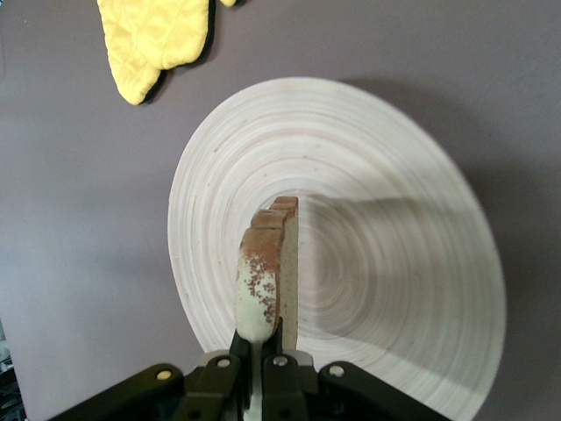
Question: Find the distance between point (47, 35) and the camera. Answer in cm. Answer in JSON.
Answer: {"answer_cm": 54.0}

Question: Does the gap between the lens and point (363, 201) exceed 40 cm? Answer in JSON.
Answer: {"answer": false}

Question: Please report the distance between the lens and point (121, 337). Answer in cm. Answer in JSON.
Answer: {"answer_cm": 57.0}

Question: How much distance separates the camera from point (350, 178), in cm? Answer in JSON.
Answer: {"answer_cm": 24.4}

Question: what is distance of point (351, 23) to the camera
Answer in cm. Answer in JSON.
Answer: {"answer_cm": 24.5}

